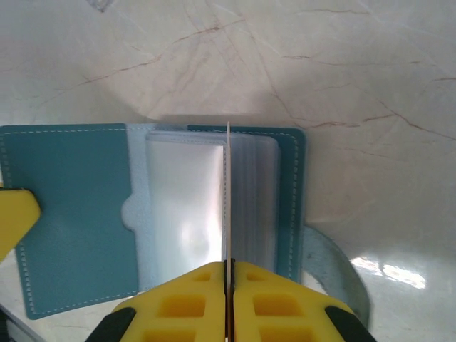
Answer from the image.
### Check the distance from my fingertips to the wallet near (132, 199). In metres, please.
about 0.087 m

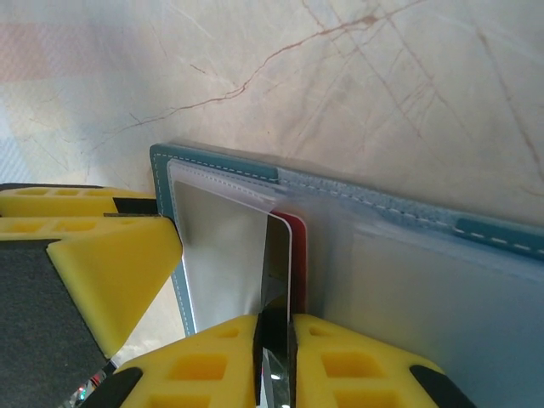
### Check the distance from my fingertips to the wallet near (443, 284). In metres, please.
about 0.048 m

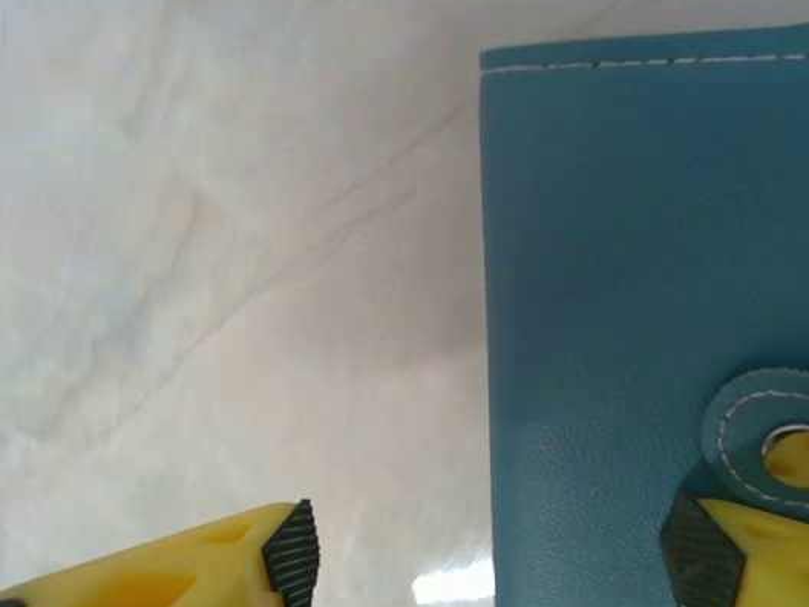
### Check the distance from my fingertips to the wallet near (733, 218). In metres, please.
about 0.058 m

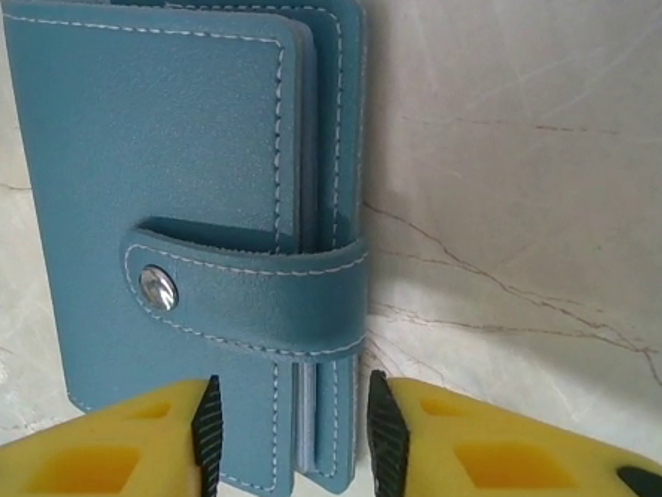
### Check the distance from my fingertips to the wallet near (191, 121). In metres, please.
about 0.050 m

